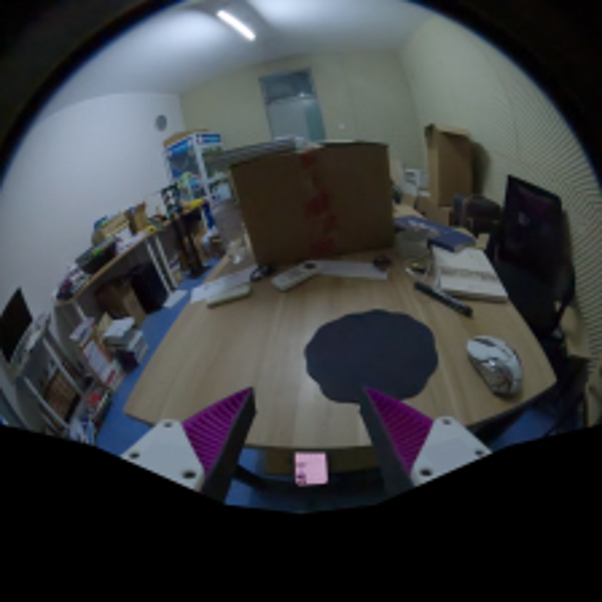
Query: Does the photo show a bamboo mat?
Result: nope
Query: Depth to pixel (143, 170), please. Tell me briefly.
Result: The depth is 2409 mm.
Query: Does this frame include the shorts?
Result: nope
Query: Distance between pixel (485, 377) and the round dark mouse mat at (372, 350) please
Tell me briefly.
Result: Best guess: 194 mm.
